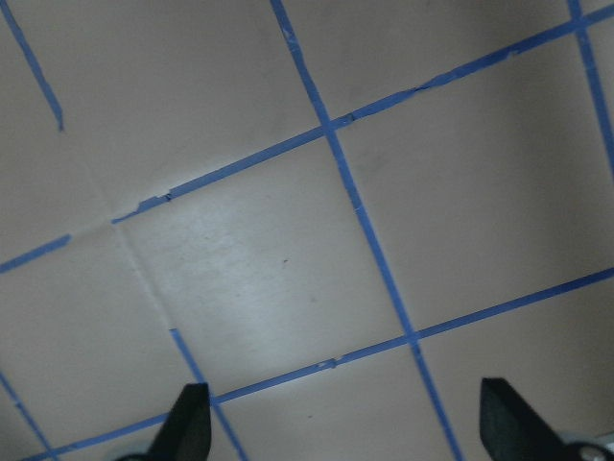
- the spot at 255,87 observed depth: 0.42 meters.
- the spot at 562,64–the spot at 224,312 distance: 0.42 meters.
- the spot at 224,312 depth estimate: 0.49 meters.
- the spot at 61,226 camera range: 0.48 meters.
